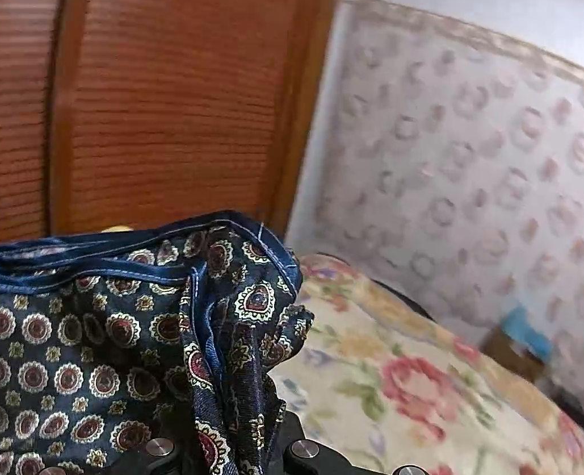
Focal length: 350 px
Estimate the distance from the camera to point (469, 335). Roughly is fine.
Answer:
Point (469, 335) sits about 65 inches away.
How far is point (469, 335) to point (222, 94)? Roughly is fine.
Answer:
Around 65 inches, point to point.
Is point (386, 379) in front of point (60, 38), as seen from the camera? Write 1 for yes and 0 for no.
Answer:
0
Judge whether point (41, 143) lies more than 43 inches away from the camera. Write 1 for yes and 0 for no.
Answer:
0
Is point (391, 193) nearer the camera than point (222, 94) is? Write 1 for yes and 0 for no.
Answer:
0
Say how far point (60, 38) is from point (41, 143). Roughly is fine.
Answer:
Straight line: 9 inches.
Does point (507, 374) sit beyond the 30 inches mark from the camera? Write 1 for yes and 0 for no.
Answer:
1
